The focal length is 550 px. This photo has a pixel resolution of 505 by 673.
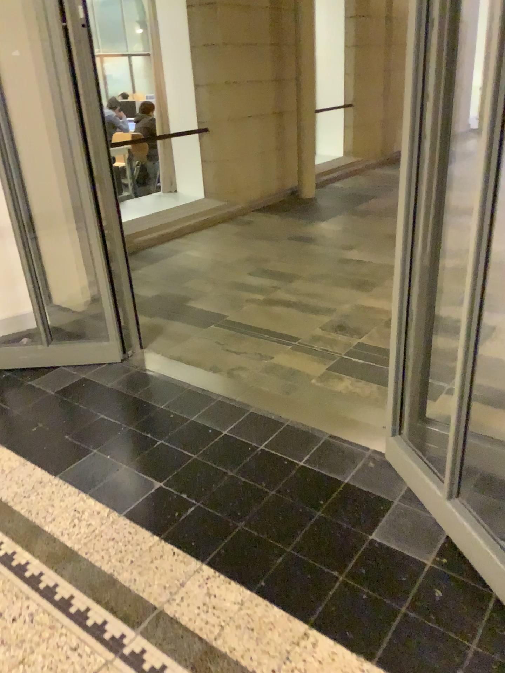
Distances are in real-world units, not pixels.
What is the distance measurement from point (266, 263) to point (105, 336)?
191 cm

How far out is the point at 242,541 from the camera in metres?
1.89

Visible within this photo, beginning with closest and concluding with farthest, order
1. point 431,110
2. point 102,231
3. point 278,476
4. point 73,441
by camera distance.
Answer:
point 431,110 → point 278,476 → point 73,441 → point 102,231

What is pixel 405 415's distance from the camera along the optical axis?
229 centimetres

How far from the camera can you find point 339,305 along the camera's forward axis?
373 centimetres

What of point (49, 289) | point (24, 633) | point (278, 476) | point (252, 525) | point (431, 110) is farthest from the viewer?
point (49, 289)

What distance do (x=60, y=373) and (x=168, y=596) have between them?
5.57 ft

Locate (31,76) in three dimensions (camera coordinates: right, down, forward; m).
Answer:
(-1.35, -1.55, 3.40)

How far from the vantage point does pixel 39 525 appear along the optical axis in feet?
6.63

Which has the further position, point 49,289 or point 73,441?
point 49,289

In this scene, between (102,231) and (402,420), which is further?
(102,231)

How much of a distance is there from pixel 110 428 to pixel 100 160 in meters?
1.35

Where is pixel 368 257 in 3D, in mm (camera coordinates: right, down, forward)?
(963, -589, 4570)

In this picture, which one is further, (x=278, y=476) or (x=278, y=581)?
(x=278, y=476)

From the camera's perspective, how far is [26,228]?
117 inches

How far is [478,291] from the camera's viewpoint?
1.50 meters

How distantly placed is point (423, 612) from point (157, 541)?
2.90ft

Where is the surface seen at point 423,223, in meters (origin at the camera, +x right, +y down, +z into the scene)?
(0.59, -0.36, 1.90)

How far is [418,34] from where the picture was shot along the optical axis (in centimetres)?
172

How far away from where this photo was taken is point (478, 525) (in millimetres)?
1700

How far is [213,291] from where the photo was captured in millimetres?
4129

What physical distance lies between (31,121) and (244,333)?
1.88m

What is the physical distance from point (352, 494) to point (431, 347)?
64 centimetres
